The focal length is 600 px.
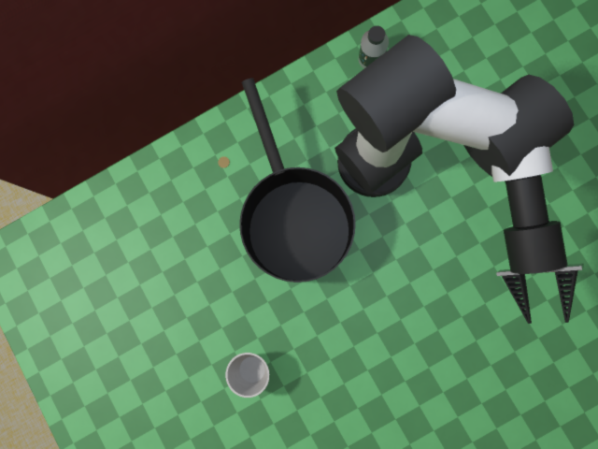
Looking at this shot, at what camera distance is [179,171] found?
1.167 meters

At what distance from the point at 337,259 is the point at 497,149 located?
15.88 inches

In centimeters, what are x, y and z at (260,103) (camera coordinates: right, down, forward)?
(-6.8, -21.0, 104.0)

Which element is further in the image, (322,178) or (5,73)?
(5,73)

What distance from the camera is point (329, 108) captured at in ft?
3.850

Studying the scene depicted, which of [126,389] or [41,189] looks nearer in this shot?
[126,389]

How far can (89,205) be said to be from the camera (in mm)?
1164

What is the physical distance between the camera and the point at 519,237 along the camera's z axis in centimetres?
85.8

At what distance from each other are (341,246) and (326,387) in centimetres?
26.3

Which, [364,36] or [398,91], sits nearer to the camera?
[398,91]

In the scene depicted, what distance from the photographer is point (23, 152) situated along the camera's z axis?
1.484m

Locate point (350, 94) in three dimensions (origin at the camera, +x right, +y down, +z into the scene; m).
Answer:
(0.064, -0.162, 0.749)

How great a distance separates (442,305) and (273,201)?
1.216 feet

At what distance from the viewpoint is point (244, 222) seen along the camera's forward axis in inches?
42.07

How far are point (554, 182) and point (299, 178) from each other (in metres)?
0.478

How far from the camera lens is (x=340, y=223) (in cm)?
114.2

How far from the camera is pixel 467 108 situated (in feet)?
2.595
